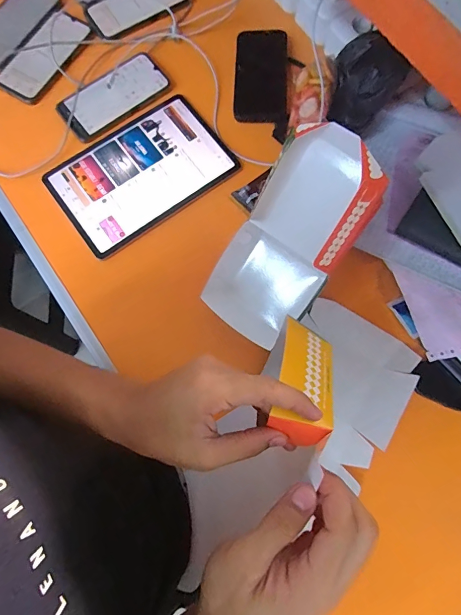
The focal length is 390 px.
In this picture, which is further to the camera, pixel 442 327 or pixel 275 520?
pixel 442 327

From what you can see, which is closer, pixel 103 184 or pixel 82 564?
pixel 82 564

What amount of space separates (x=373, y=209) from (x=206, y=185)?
23.8 cm

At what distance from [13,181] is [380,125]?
0.538 m

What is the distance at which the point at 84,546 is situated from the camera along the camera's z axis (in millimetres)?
249

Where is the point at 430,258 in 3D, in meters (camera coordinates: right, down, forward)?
(0.260, -0.063, 0.504)

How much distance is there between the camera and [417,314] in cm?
50.6

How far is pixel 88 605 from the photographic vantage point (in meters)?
0.223

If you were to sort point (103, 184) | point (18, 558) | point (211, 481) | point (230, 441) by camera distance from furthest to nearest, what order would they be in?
1. point (103, 184)
2. point (211, 481)
3. point (230, 441)
4. point (18, 558)

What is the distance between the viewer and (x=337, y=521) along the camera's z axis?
0.741 feet

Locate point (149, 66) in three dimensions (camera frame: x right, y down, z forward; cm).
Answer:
(-12.9, -38.3, 61.5)

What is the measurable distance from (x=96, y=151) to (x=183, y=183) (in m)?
0.144

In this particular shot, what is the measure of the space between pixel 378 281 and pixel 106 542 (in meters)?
0.438

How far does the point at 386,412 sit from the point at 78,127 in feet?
1.951

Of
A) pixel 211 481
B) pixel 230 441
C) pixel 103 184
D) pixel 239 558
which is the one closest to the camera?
pixel 239 558

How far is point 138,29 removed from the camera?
0.636 m

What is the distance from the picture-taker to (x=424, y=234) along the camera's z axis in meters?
0.500

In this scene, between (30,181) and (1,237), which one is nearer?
(30,181)

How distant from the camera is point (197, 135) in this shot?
1.937 feet

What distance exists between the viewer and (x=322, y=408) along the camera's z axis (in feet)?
0.909

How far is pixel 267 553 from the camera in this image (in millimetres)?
227

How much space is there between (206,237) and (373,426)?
0.343 m

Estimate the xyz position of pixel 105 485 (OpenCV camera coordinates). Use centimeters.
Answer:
(-10.1, 14.5, 31.4)
